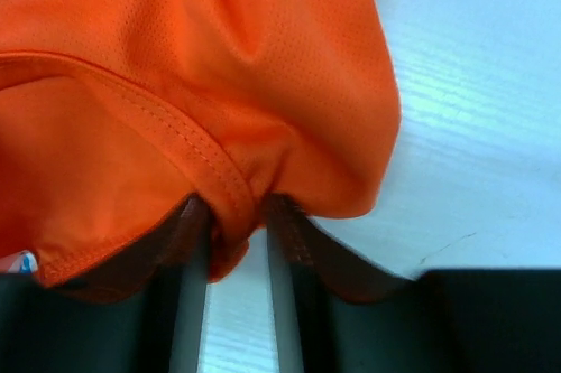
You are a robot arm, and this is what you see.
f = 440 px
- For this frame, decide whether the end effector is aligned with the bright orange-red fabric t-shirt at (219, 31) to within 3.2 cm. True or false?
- false
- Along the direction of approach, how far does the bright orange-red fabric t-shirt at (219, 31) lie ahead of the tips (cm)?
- 1.9 cm
